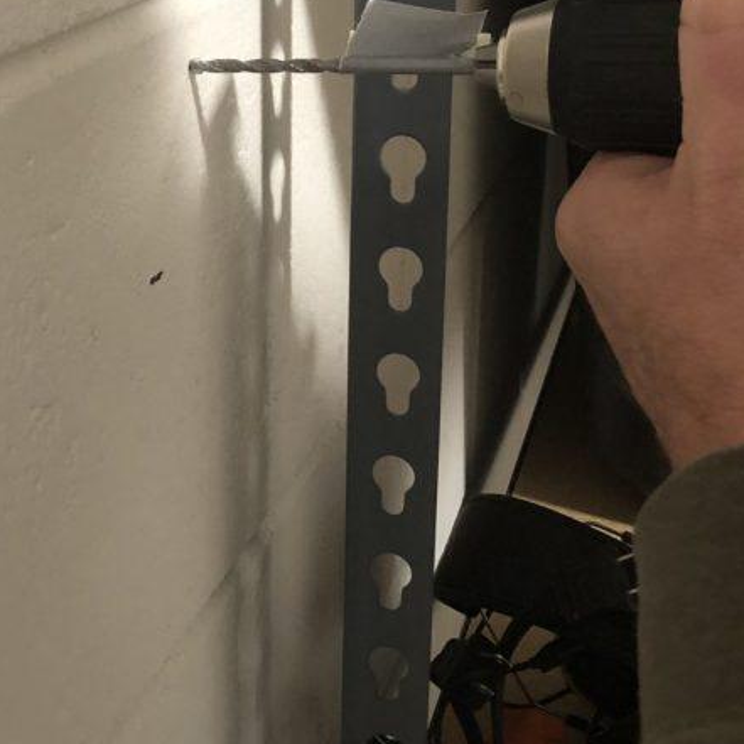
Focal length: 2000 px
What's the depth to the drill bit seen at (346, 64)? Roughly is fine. 0.51 m
